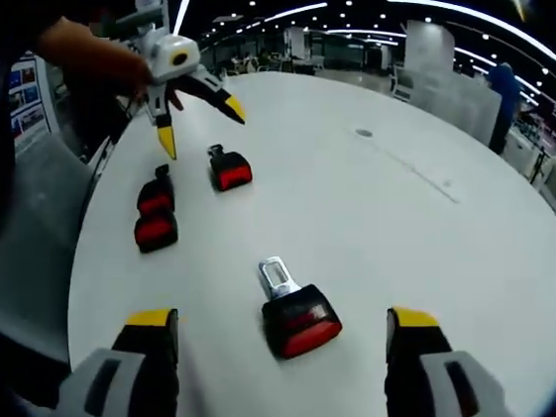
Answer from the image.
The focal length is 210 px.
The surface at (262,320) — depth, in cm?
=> 15.1
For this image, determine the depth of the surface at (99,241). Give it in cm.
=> 21.8
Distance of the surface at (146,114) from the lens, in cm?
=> 80.9
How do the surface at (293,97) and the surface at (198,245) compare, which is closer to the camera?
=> surface at (198,245)
